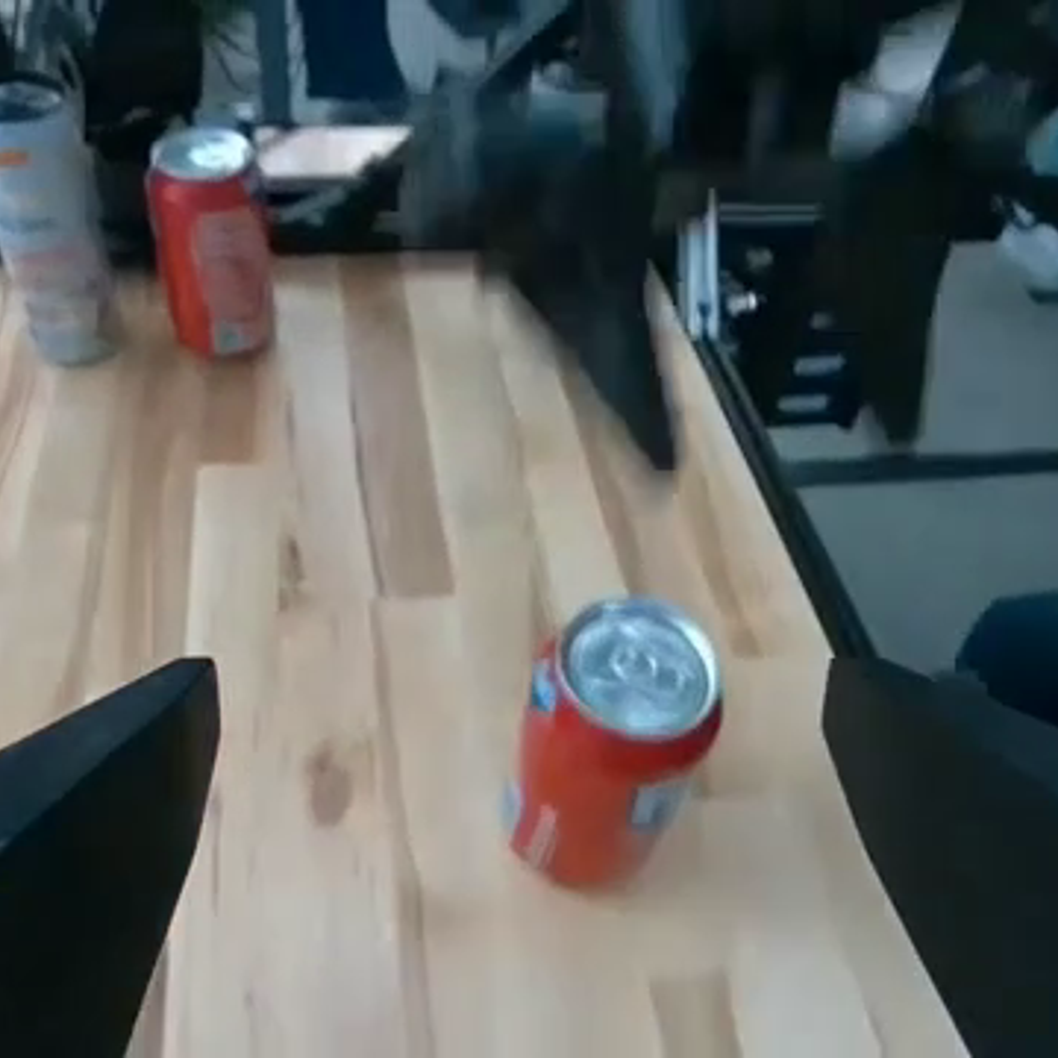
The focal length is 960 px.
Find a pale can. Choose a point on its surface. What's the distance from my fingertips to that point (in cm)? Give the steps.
Where the fingertips would meet: at (532, 704), depth ≈ 11.0 cm
Pale can: at (22, 127), depth ≈ 47.5 cm
Forward = object depth - fingertip depth = 47.5 - 11.0 = 36.5 cm
Right of the fingertips ≈ -22.2 cm
Down from the fingertips ≈ -22.5 cm
Total distance = √(forward² + right² + down²) = √(36.5² + (-22.2)² + (-22.5)²) = 48.3 cm
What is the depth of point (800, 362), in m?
0.79
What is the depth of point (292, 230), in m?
0.66
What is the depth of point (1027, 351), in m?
2.11
